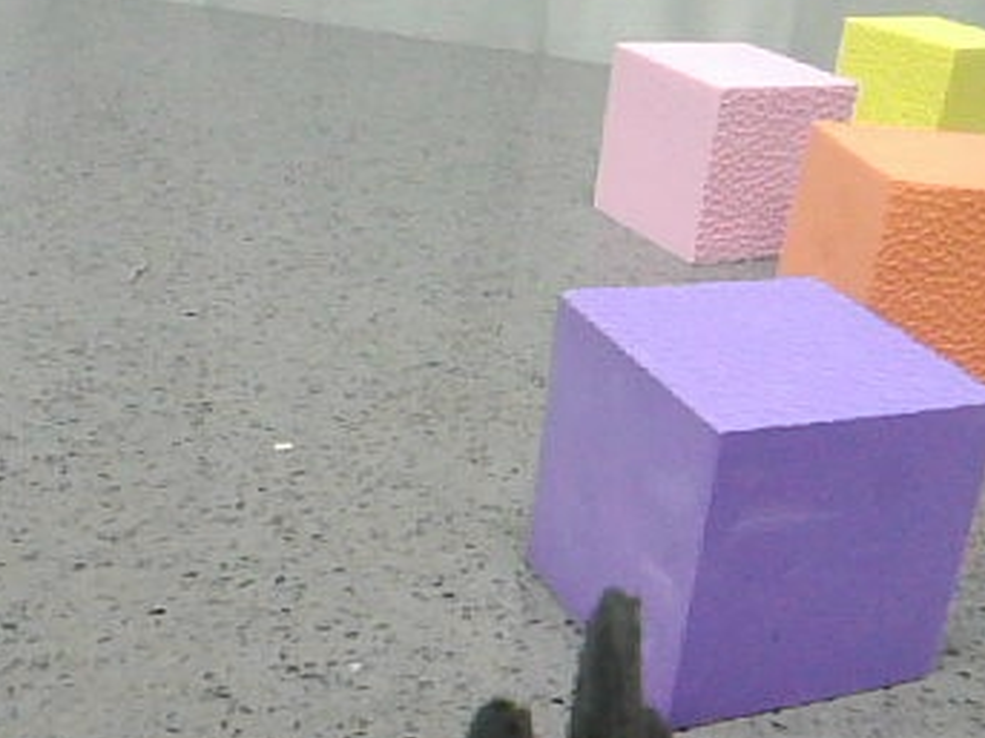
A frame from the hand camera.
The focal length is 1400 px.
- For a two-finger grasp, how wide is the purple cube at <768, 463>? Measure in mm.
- 82 mm.
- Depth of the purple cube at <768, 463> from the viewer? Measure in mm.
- 226 mm.
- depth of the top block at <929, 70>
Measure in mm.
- 581 mm.
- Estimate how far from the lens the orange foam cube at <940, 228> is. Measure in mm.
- 375 mm.
